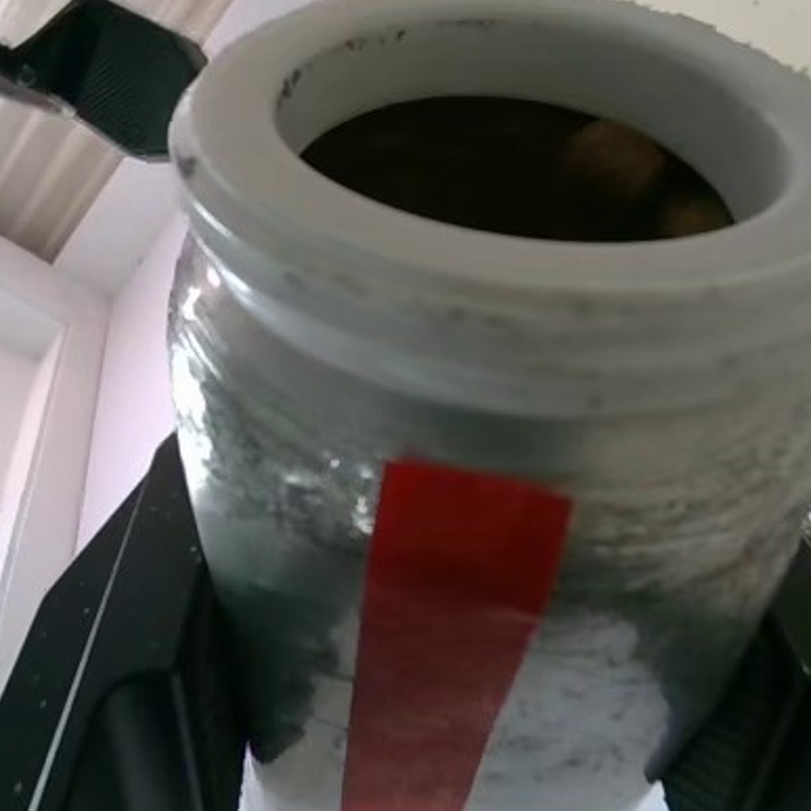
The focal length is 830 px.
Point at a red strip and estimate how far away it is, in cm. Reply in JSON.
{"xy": [468, 543], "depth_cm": 5.4}
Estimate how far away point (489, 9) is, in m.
0.063
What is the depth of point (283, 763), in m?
0.070
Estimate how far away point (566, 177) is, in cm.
6.9
